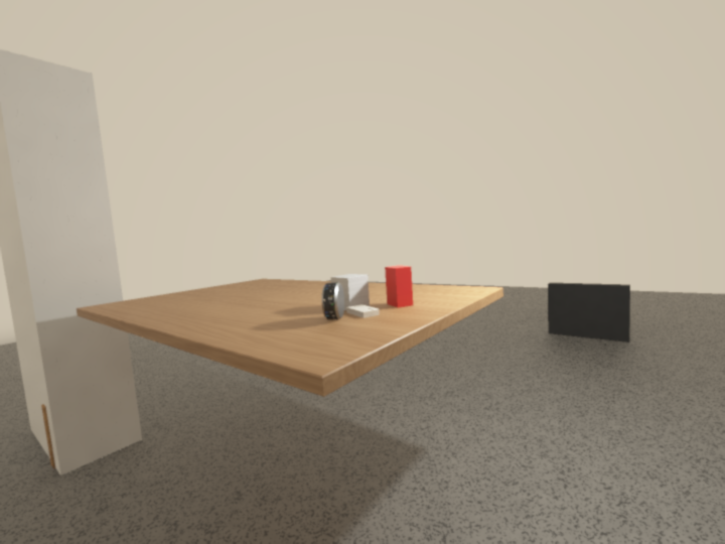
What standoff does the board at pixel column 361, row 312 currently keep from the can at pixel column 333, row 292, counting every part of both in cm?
2.1
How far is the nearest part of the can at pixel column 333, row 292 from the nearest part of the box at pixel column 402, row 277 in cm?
13.6
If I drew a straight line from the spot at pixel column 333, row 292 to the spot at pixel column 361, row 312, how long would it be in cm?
8.8
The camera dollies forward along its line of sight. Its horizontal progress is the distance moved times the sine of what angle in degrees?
84
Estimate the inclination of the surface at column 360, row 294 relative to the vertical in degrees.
0
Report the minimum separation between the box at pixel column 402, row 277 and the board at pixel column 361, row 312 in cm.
7.4
